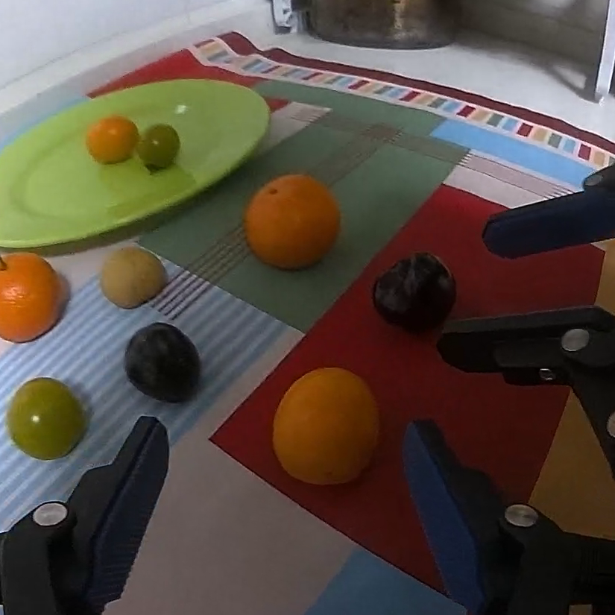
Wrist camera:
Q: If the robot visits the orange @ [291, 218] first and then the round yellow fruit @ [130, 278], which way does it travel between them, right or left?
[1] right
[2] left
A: [2] left
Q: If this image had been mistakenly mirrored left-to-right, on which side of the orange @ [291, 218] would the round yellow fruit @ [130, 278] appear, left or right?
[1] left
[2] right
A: [2] right
